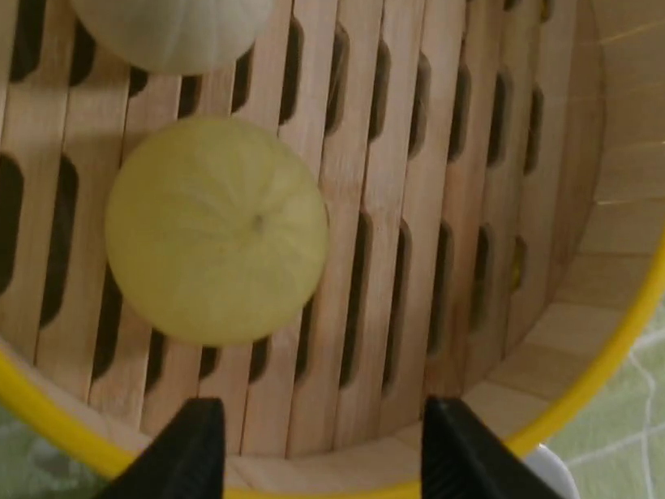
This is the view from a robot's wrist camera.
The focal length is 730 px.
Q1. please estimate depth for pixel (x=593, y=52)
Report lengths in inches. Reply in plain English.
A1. From the viewpoint of this photo, pixel (x=593, y=52) is 8.9 inches away.

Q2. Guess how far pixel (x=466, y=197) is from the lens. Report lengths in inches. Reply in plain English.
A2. Pixel (x=466, y=197) sits 9.0 inches from the camera.

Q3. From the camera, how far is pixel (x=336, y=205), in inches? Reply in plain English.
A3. Relative to the camera, pixel (x=336, y=205) sits at a depth of 8.3 inches.

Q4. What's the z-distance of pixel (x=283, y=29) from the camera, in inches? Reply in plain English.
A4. Pixel (x=283, y=29) sits 8.0 inches from the camera.

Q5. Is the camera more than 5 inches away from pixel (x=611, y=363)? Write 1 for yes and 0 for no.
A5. 1

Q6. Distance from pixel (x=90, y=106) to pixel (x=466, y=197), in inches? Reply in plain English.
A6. As the crow flies, pixel (x=466, y=197) to pixel (x=90, y=106) is 4.5 inches.

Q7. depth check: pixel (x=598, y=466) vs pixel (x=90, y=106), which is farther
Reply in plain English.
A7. Of the pair pixel (x=598, y=466) and pixel (x=90, y=106), the one farther out is pixel (x=598, y=466).

